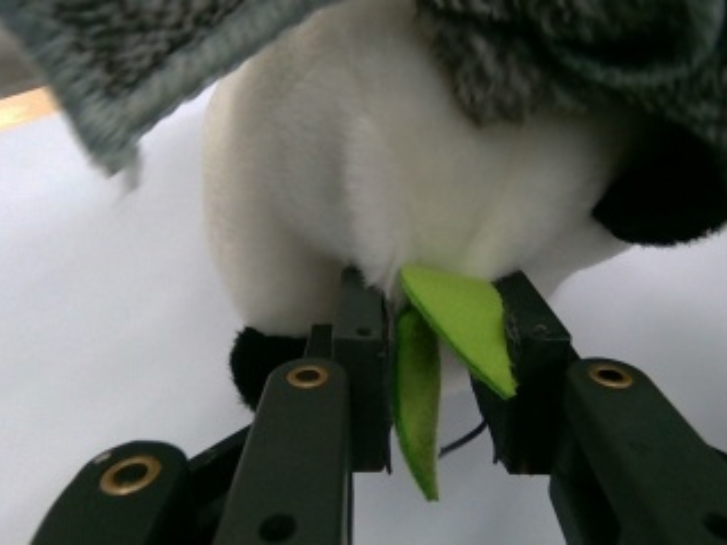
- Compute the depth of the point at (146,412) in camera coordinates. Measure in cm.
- about 19.8 cm
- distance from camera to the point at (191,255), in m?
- about 0.254 m
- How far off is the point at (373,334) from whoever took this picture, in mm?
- about 77 mm
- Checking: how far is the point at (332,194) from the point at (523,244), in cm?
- about 3.8 cm
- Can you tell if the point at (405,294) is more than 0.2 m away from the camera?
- no
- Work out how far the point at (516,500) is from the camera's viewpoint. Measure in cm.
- about 19.0 cm
